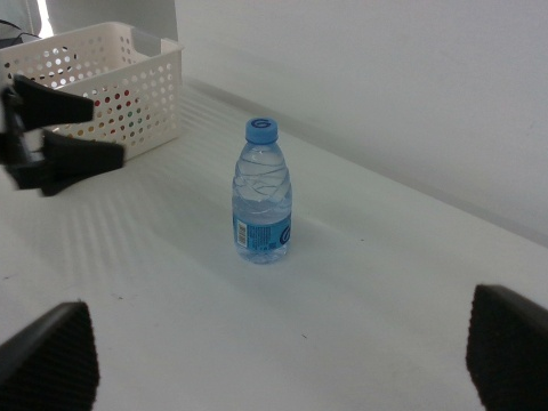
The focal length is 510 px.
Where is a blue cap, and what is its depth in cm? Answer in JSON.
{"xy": [262, 129], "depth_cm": 49.8}
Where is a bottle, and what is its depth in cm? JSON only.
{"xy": [262, 186], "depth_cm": 52.4}
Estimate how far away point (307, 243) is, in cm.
61.0
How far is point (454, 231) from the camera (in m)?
0.628
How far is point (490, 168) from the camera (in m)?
0.676
